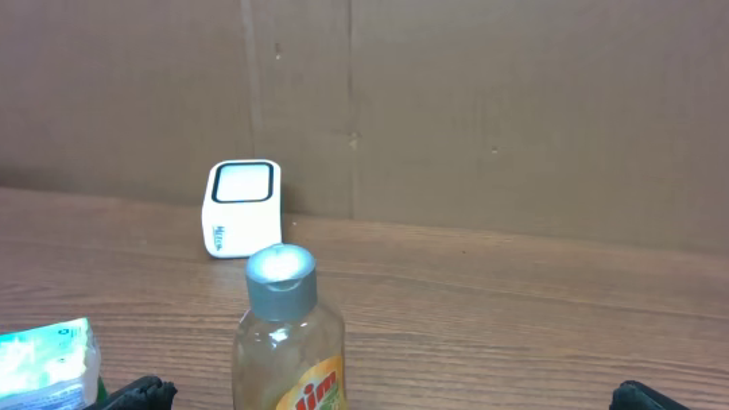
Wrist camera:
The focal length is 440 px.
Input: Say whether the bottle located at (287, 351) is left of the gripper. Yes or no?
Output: yes
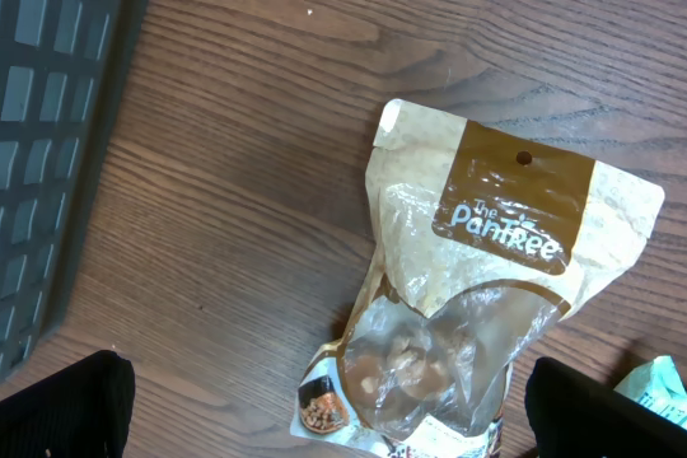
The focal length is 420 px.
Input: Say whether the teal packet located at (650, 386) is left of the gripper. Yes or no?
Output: no
